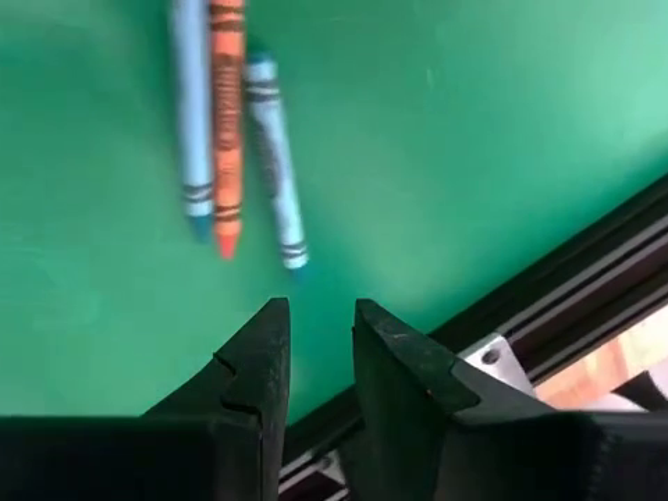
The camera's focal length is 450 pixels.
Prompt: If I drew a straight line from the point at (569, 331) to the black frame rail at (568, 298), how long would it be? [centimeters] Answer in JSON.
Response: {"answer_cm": 3}

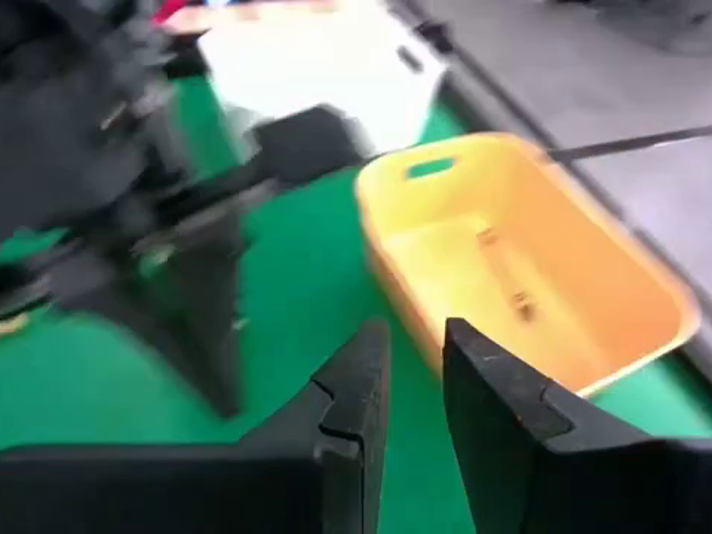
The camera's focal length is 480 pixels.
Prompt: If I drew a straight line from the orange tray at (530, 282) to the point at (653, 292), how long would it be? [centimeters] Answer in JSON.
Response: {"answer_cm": 10}

